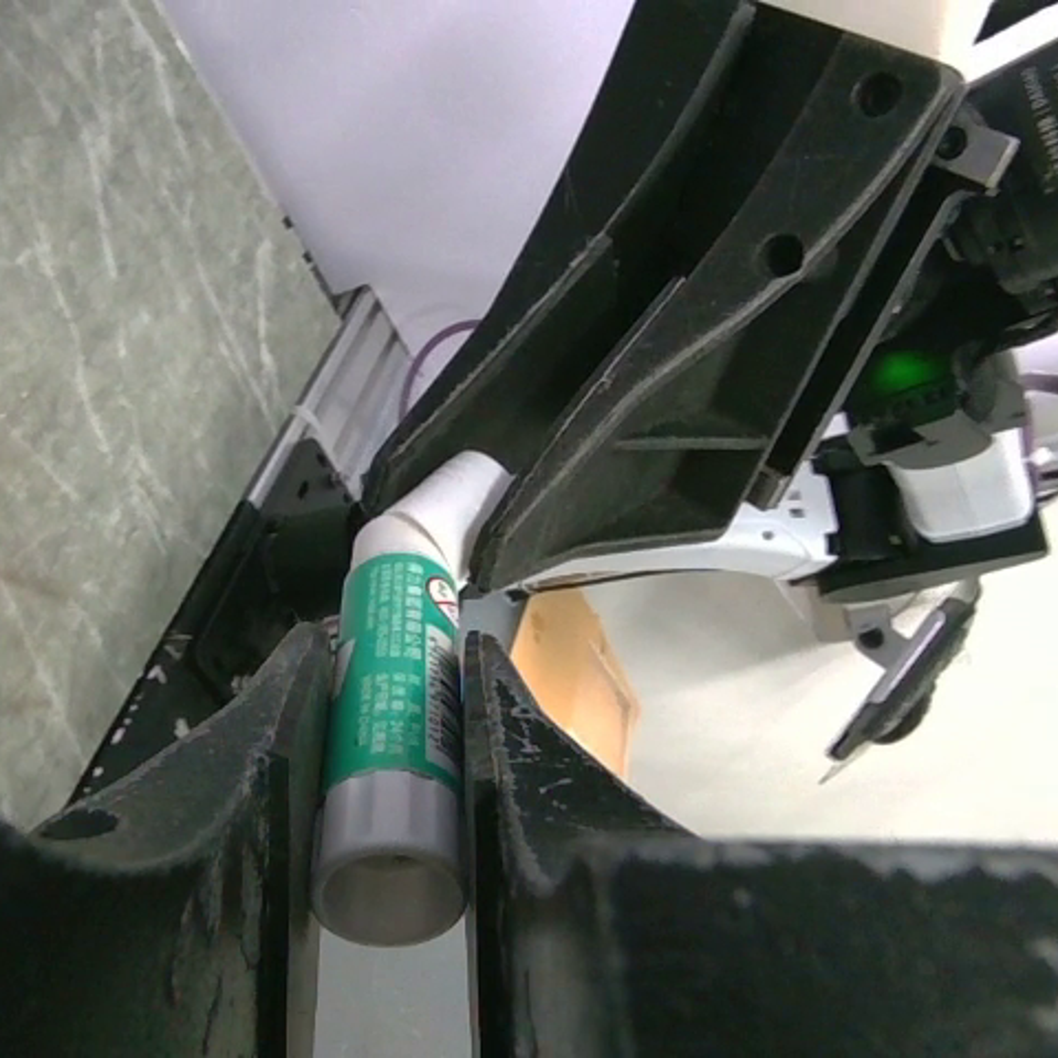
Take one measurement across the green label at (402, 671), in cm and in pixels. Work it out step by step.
Physical span ≈ 1.6 cm
Edge pixels: (335, 670), (456, 672)
Span in the image = √((456 − 335)² + (672 − 670)²) = 121 px
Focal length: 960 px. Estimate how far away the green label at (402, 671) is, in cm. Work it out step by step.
Distance = focal length × physical span / span in the image = 960 × 1.6 / 121 = 12.7 cm
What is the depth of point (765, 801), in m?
1.407
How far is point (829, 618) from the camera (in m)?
0.892
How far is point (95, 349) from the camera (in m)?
0.483
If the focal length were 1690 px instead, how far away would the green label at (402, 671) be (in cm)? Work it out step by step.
Distance = focal length × physical span / span in the image = 1690 × 1.6 / 121 = 22.3 cm
